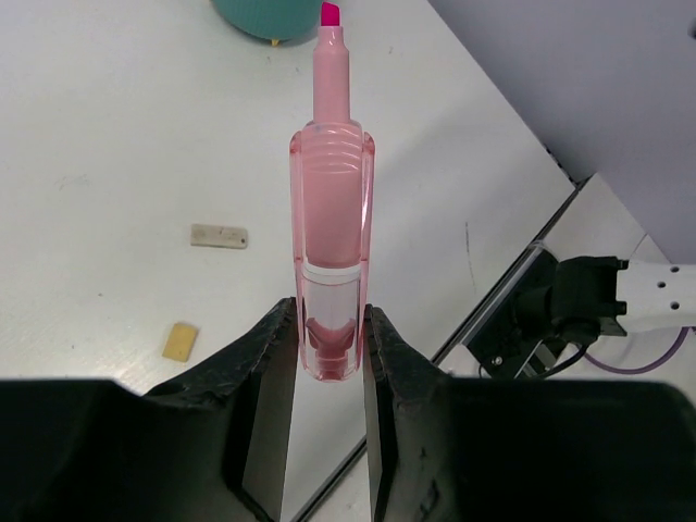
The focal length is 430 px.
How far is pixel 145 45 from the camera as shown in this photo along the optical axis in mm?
464

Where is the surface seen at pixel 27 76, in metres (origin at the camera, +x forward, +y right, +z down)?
(0.414, -0.314, -0.184)

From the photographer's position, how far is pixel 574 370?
0.57 metres

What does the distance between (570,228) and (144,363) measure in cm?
58.5

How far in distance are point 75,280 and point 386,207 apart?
0.34m

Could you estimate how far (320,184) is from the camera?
13.1 cm

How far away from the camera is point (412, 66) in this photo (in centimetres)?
59.8

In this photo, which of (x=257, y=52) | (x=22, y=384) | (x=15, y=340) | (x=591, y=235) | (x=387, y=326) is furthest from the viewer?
(x=591, y=235)

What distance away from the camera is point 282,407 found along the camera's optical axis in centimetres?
11.2

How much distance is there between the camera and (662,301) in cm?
38.9

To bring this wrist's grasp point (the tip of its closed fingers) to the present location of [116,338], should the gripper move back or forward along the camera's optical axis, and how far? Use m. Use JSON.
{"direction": "forward", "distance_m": 0.240}

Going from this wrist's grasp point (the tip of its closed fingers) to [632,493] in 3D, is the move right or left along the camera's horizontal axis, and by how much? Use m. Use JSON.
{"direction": "right", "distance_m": 0.026}

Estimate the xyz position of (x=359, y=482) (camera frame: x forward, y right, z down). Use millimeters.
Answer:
(438, 12, 224)

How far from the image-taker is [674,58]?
0.52 m

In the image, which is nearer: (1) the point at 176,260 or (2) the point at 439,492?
(2) the point at 439,492

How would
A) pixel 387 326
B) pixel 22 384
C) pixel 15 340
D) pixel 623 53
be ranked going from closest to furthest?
pixel 22 384
pixel 387 326
pixel 15 340
pixel 623 53

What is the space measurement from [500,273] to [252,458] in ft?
1.77

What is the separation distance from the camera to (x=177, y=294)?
417 millimetres

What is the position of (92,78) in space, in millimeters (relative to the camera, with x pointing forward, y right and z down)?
(436, -263, -192)

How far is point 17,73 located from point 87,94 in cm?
6.0

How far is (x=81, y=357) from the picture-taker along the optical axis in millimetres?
376

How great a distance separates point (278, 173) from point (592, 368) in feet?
1.61

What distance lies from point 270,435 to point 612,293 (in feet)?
1.40

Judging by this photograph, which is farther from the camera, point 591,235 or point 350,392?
point 591,235

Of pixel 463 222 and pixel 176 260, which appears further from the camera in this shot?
pixel 463 222

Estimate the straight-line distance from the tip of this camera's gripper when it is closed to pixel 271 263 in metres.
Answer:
0.32

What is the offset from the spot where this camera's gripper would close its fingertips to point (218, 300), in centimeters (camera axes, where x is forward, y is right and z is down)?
(28.0, -12.5, 1.9)
